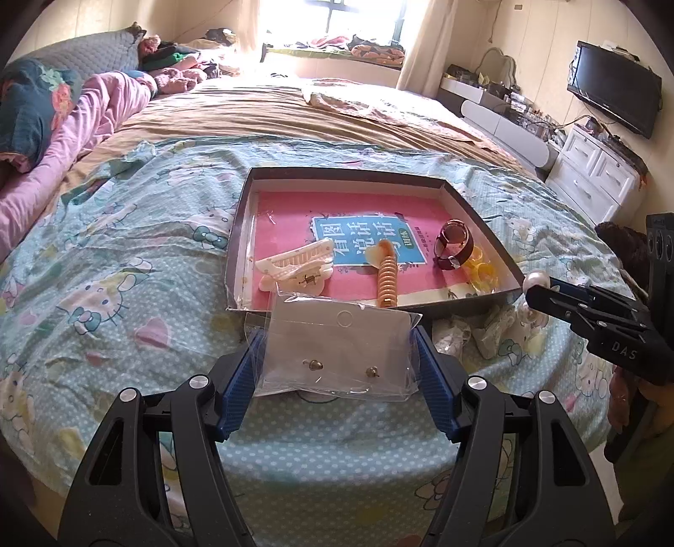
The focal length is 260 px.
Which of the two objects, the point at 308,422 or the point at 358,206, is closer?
the point at 308,422

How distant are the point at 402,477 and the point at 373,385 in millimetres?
95

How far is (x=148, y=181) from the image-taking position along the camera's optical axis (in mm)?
337

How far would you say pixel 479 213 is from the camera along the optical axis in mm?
402

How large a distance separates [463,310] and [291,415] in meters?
0.173

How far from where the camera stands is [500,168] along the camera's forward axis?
0.618 meters

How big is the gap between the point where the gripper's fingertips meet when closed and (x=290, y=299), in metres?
0.037

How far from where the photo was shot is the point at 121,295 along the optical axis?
186 mm

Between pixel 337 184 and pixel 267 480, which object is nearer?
pixel 267 480

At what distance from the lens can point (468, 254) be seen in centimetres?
25.1

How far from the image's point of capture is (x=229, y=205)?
30.5 centimetres

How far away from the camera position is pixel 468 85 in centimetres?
171.2

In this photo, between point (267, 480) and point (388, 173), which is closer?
point (267, 480)

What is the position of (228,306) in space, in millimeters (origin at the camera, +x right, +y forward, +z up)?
(-74, 166, -26)

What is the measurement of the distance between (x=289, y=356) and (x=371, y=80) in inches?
117.18

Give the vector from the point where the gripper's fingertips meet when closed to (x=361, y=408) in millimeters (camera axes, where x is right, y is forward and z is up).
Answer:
(18, 34, -65)

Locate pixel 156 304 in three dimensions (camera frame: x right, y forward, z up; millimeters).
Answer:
(-159, 189, -32)

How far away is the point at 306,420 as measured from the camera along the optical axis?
0.154 m

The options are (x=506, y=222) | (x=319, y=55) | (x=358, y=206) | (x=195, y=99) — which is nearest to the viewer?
(x=358, y=206)

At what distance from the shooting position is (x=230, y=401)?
6.8cm

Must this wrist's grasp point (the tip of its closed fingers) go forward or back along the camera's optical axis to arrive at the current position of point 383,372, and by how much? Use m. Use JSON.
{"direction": "back", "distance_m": 0.030}

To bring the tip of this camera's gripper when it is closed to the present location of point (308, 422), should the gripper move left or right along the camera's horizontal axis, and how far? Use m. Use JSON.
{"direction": "left", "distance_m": 0.019}

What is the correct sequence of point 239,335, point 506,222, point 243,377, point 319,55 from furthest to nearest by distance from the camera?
point 319,55
point 506,222
point 239,335
point 243,377

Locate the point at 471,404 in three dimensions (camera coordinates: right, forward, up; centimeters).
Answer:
(4.2, 6.4, -4.2)

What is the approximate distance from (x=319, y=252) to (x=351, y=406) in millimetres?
133

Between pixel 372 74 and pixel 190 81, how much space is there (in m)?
1.995

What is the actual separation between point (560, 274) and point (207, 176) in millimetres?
613
